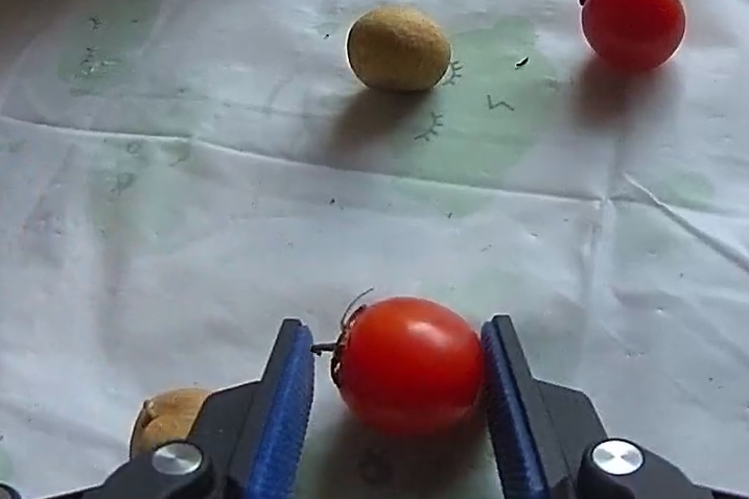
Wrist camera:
If this photo were rotated a quarter turn anticlockwise, which part would the red tomato near (x=631, y=14) end up in, top or bottom?

top

Once the picture is given a quarter turn to the right, is the tan round fruit near (x=399, y=51) positioned higher or lower than the red tomato near (x=631, y=14)?

higher

